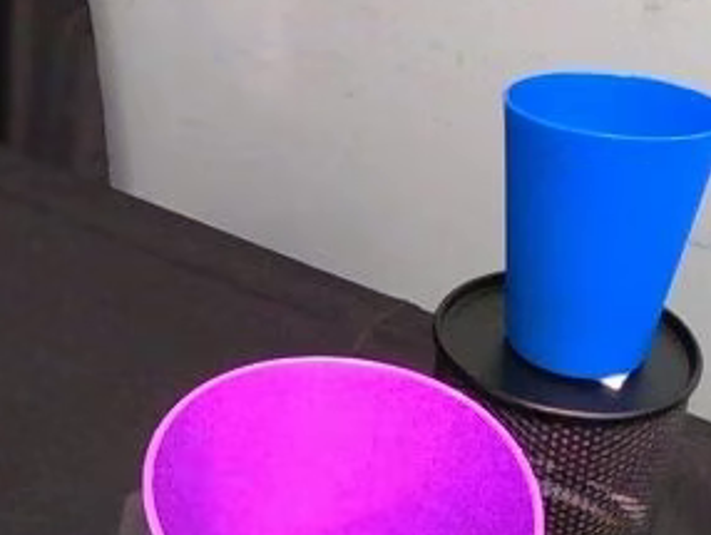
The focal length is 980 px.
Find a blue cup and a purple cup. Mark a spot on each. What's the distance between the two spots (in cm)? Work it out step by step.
Blue cup: pixel (610, 153), depth ≈ 26.2 cm
Purple cup: pixel (344, 513), depth ≈ 16.6 cm
Offset in the image plane ≈ 10.5 cm
Depth offset = 26.2 - 16.6 = 9.6 cm
Total distance = sqrt(offset in the image plane^2 + depth offset^2) = sqrt(10.5^2 + 9.6^2) = 14.2 cm
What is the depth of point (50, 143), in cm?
102.2
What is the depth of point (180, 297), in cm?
53.0
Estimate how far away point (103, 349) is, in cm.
48.2
